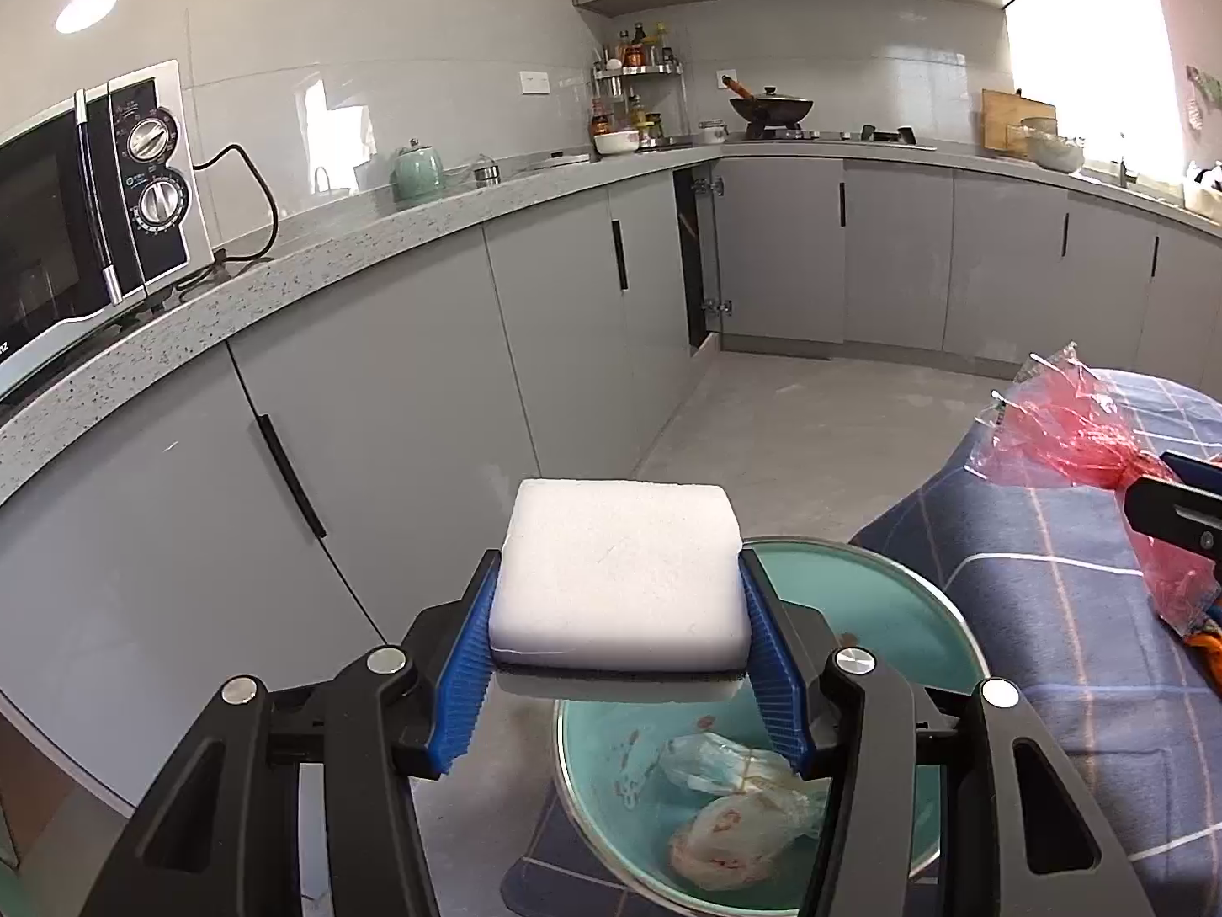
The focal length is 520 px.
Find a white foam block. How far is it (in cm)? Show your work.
Location: (613, 573)
Opposite edges: (500, 571), (741, 581)
Size in the image = √((741 - 500)² + (581 - 571)²) = 241 px
Physical size ≈ 5.2 cm
Distance = focal length × physical size / size in the image = 520 × 5.2 / 241 = 11.2 cm
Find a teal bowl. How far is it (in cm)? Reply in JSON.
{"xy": [646, 806], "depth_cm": 32.4}
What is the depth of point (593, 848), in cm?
16.2
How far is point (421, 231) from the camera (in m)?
0.530
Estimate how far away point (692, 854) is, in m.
0.270
